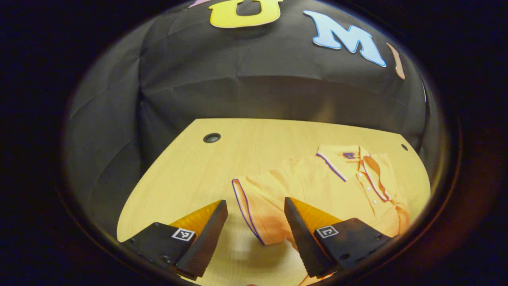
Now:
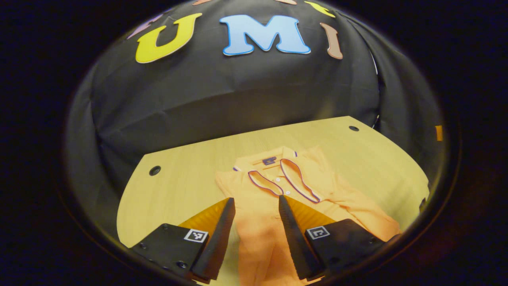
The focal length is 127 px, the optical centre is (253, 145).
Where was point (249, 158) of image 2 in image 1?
[332, 148]
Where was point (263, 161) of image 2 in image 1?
[344, 154]
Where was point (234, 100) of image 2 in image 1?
[318, 88]
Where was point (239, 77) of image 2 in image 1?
[326, 67]
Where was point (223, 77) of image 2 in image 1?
[312, 62]
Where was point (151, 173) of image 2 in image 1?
[205, 140]
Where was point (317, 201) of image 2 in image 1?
[387, 200]
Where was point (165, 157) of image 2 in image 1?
[226, 126]
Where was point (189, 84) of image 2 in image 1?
[275, 57]
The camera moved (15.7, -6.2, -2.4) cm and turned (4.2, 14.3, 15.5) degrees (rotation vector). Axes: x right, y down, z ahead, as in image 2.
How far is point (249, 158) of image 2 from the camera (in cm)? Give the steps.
Same point in image 1: (332, 148)
Lens distortion: too large to triangulate
Depth by eye: about 39.2 cm
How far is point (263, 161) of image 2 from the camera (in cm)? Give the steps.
Same point in image 1: (344, 154)
Lens distortion: too large to triangulate
Depth by eye: about 37.7 cm
